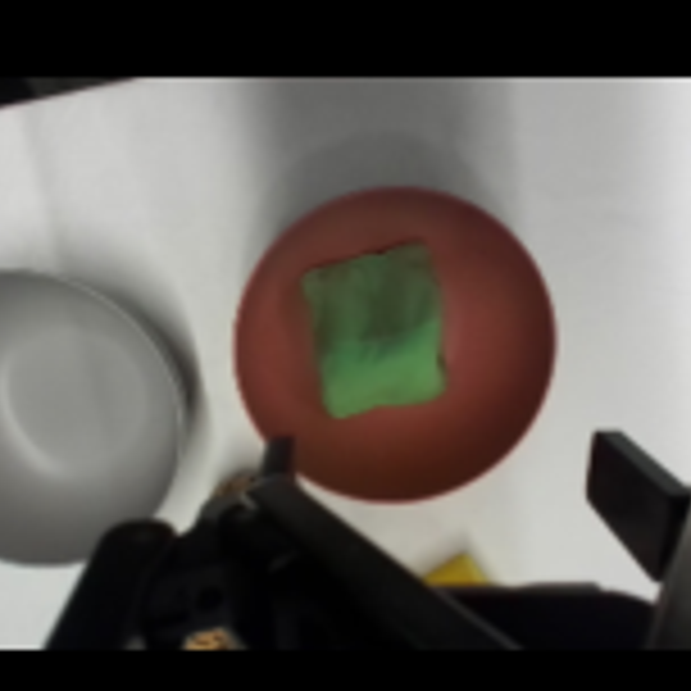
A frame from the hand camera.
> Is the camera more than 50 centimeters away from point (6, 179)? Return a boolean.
False
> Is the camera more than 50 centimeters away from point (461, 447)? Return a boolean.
False
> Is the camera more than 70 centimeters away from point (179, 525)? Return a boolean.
False
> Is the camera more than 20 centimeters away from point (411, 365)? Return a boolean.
True
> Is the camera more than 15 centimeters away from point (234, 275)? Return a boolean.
True
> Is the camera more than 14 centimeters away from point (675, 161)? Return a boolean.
True
